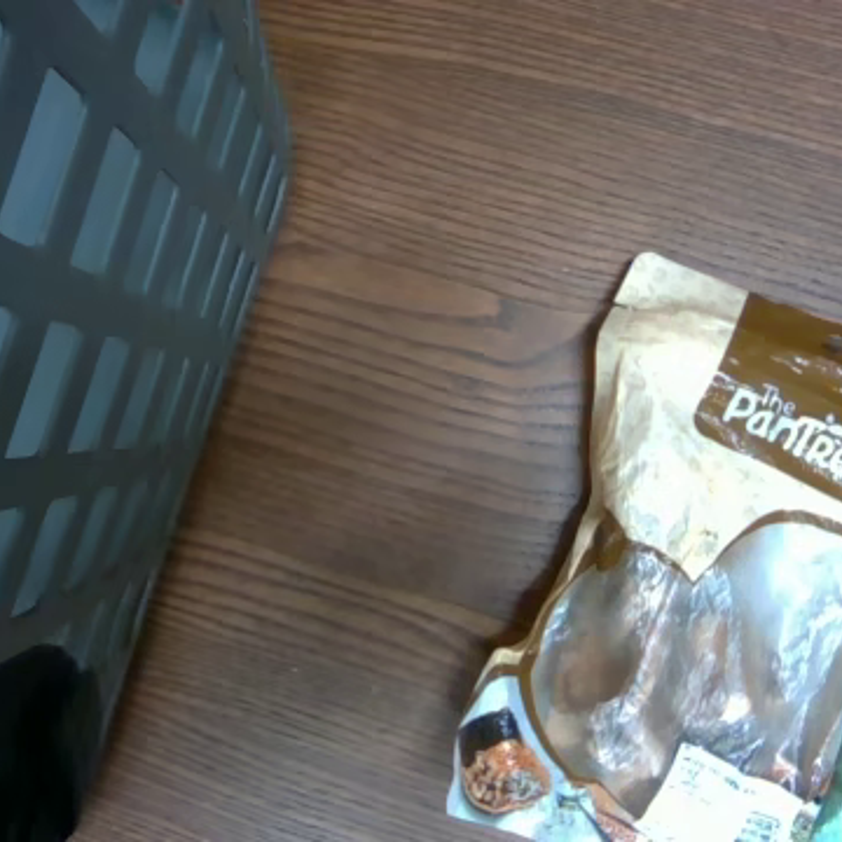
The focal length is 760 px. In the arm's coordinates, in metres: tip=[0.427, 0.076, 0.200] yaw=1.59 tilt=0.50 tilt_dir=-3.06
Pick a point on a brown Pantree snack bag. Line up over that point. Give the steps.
Brown Pantree snack bag: pixel (824, 459)
Spot straight below the gripper: (462, 532)
Gap right in the image ≈ 0.126 m
Gap up in the image ≈ 0.031 m
Image right, in the arm's axes = (cos(yaw), sin(yaw)) = (cos(1.59), sin(1.59)) = (-0.019, 1.000)
Image up, in the arm's axes = (-sin(yaw), cos(yaw)) = (-1.000, -0.019)
Move = gap right · image right + gap up · image up = 0.126 · (-0.019, 1.000) + 0.031 · (-1.000, -0.019) = (-0.033, 0.125) m
New position = tip + move = (0.427, 0.076) + (-0.033, 0.125) = (0.394, 0.201) m
Length of the move = √((-0.033)² + 0.125²) = 0.129 m
Lined up before the move (within 0.02 m)? 0.129 ≥ 0.02, so no
